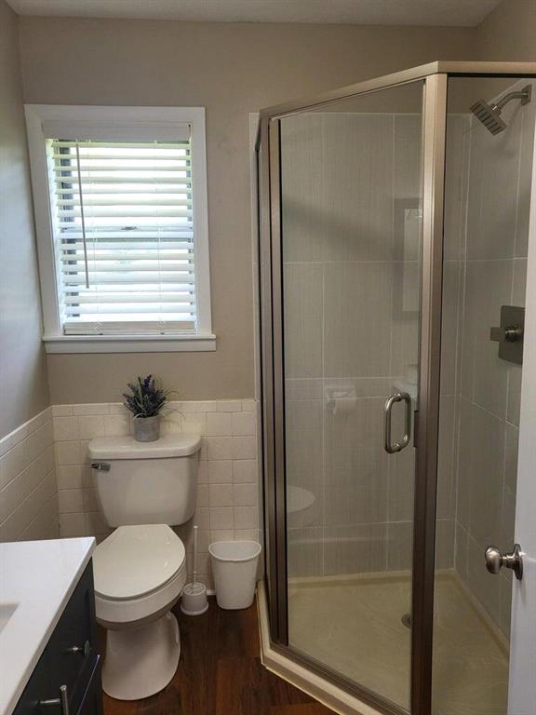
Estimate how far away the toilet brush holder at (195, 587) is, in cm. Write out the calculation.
Endpoints: (195, 525), (194, 616)
Physical size ≈ 39.7 cm
Size in the image = √((195 - 194)² + (616 - 525)²) = 91 px
Focal length ≈ 540 px
Distance from the camera = focal length × physical size / size in the image = 540 × 39.7 / 91 = 235.6 cm
